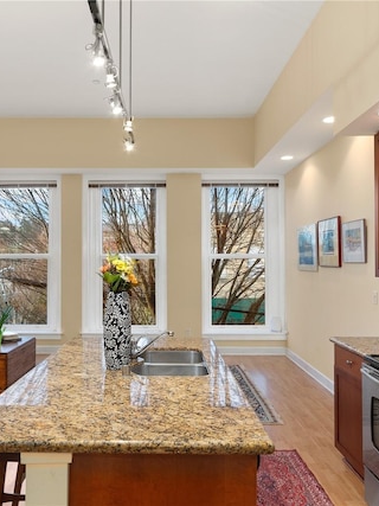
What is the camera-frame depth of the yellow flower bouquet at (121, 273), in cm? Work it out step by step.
Edges: (99, 273), (136, 273)
Actual size across the line of sight ≈ 18.1 cm
Size in the image = 136 - 99 = 37 px
Focal length ≈ 410 px
Depth = focal length × actual size / size in the image = 410 × 18.1 / 37 = 200.6 cm
